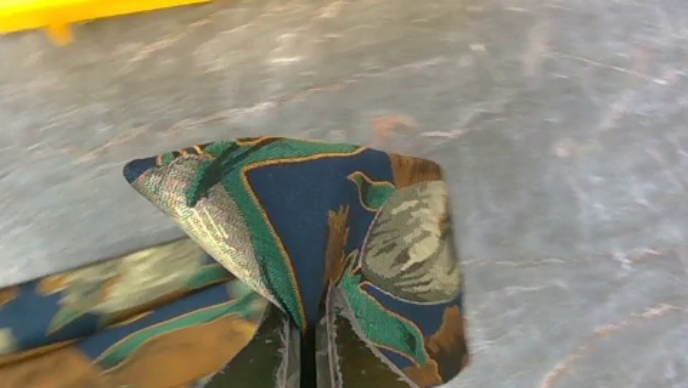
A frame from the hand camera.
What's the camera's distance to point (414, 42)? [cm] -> 27.2 cm.
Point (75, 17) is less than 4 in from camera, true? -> no
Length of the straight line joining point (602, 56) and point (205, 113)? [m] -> ~0.178 m
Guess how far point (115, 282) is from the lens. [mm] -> The camera is 240 mm from point (115, 282).
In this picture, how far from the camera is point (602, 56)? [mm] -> Estimated at 286 mm.
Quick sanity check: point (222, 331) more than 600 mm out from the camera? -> no
